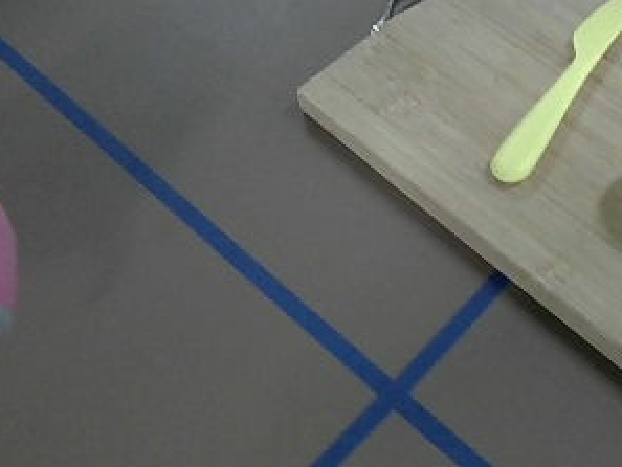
So how far away from us is the surface at (x=246, y=216) in this picture?
52.9 cm
What is the depth separation between the surface at (x=451, y=329) and the surface at (x=591, y=19), the farther of the two?
7.2 cm
Guess how far the surface at (x=350, y=315) is from the lens.
48.6 cm
Range to the surface at (x=407, y=199)?
51.6 cm
I'd like the distance from the camera to the surface at (x=306, y=285).
49.9 cm
Has the surface at (x=187, y=380) got more than 87 cm of space between it and the camera? (Y/N)
N
